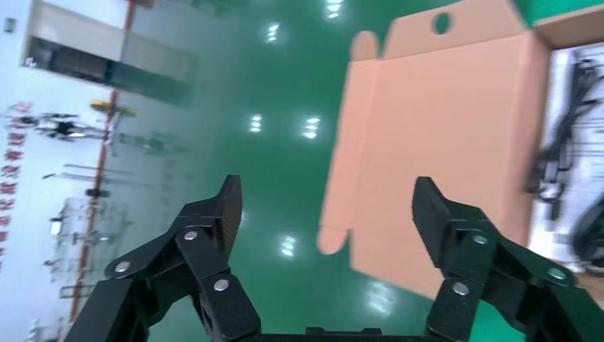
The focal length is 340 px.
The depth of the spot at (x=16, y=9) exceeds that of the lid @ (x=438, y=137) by 303.3 centimetres.
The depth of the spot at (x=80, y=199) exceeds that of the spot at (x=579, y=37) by 350.5 centimetres.
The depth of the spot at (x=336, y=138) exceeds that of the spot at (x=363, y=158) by 8.7 centimetres.
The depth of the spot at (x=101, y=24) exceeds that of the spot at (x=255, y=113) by 302.8 centimetres.
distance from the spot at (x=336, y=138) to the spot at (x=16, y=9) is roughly 436.2 centimetres
